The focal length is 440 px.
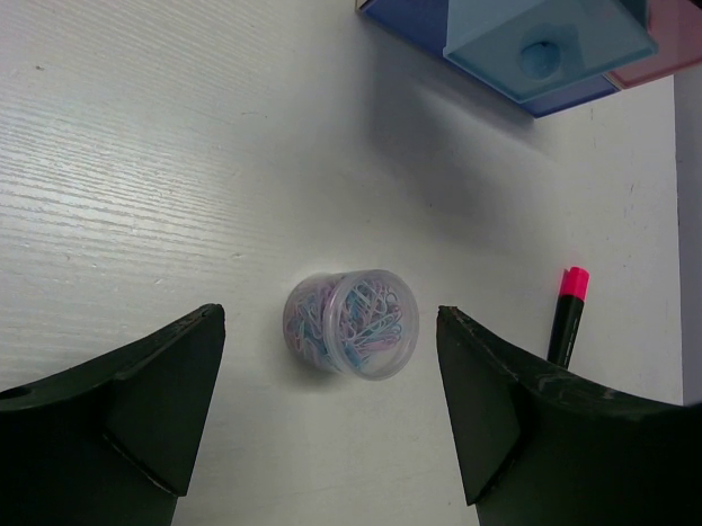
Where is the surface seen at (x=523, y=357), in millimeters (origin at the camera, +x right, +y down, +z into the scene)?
(38, 21, 97)

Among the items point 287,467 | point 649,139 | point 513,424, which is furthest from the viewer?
point 649,139

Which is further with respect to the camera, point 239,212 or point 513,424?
point 239,212

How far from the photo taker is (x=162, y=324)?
8.64 inches

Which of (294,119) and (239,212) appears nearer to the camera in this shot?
(239,212)

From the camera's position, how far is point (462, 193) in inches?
14.41

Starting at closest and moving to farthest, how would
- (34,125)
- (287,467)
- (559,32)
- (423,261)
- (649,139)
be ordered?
(34,125) < (559,32) < (287,467) < (423,261) < (649,139)

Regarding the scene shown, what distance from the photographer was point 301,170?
274 millimetres

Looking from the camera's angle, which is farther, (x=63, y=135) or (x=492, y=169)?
(x=492, y=169)

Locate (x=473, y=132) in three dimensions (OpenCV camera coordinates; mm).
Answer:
(105, -112, 381)

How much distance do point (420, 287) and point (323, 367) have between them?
115mm

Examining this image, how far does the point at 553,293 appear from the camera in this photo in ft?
1.45

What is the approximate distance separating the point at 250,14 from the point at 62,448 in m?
0.26

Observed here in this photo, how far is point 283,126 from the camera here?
26.9 cm

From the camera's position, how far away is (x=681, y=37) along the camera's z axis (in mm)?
312

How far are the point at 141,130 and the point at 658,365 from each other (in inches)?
26.36

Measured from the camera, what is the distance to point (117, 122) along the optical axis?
21.3 centimetres

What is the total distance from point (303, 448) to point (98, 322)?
0.14 metres

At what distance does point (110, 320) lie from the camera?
20.5 cm

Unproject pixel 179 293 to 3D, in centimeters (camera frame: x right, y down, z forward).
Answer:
(-8.8, 1.6, 22.5)

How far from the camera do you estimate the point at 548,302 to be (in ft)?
1.42

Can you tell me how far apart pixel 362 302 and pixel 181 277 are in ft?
0.31

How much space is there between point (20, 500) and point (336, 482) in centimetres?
24.1
